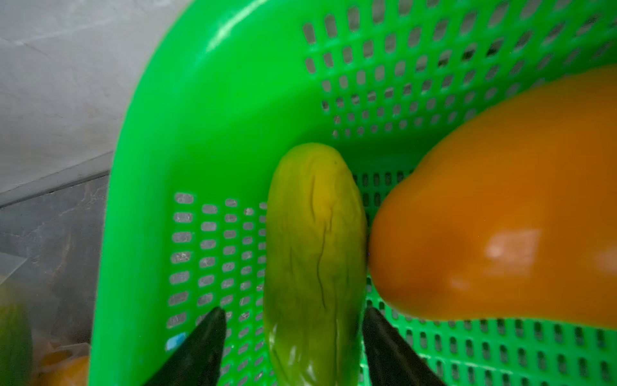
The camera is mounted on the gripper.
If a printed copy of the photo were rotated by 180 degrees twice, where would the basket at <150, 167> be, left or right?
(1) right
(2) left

2

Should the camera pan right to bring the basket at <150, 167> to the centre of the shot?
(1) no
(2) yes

1

